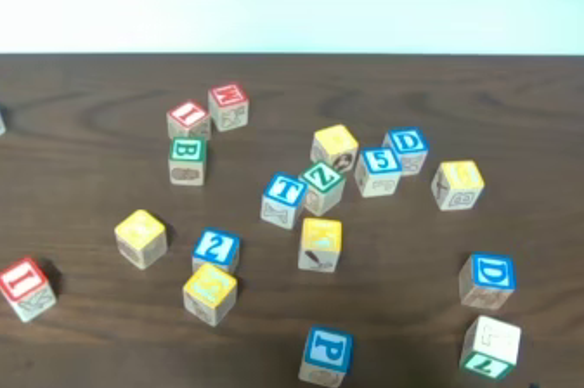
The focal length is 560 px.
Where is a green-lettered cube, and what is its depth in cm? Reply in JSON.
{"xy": [493, 340], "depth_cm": 39.3}
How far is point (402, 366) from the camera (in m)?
0.415
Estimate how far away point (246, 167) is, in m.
0.522
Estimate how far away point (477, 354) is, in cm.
39.4
